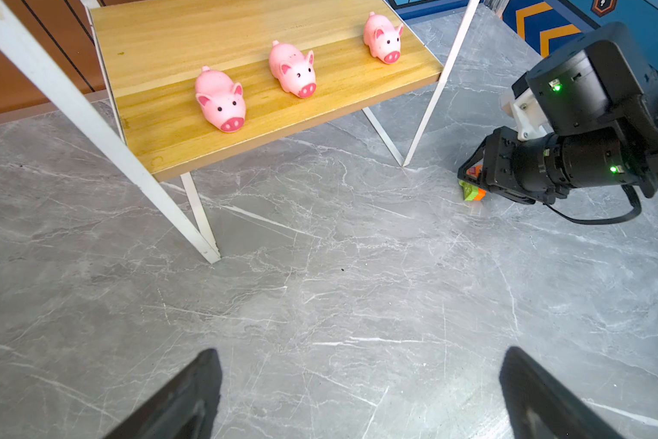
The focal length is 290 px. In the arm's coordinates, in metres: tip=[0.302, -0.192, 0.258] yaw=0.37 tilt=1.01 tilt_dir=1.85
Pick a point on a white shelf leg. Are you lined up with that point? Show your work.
White shelf leg: at (36, 59)
Spot straight below the gripper: (326, 380)
Offset right in the image ≈ -0.142 m
Offset up in the image ≈ 0.109 m
Image right, in the arm's axes = (cos(yaw), sin(yaw)) = (cos(0.37), sin(0.37)) = (0.932, 0.362)
Image up, in the arm's axes = (-sin(yaw), cos(yaw)) = (-0.362, 0.932)
Move = offset right × image right + offset up × image up = -0.142 × (0.932, 0.362) + 0.109 × (-0.362, 0.932) = (-0.172, 0.050) m
Target = tip + move = (0.302, -0.192) + (-0.172, 0.050) = (0.130, -0.142) m
Distance to move = √((-0.172)² + 0.050²) = 0.179 m
Lined up (within 0.02 m)? 0.179 ≥ 0.02, so no
